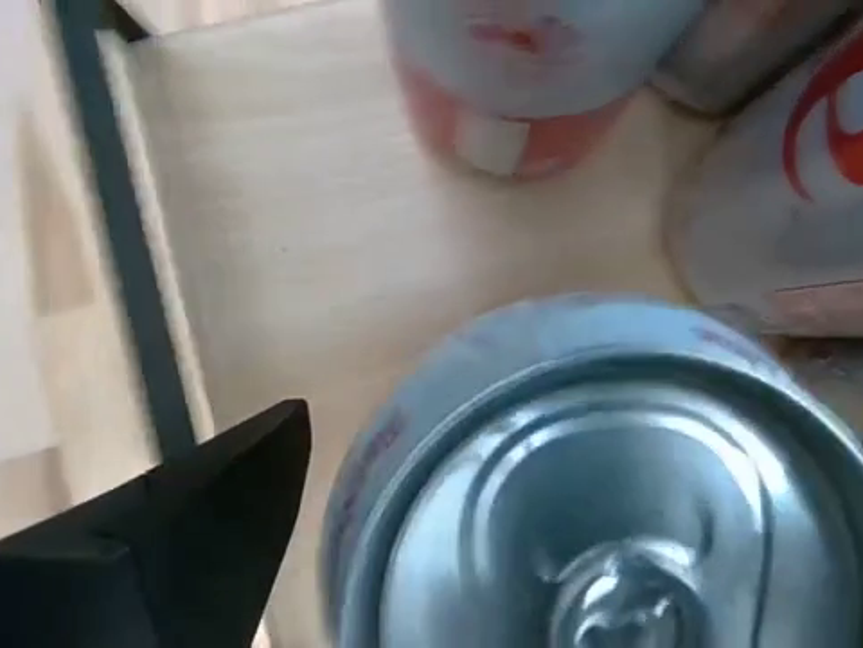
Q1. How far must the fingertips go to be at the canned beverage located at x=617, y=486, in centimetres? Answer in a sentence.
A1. It measures 5.0 centimetres.

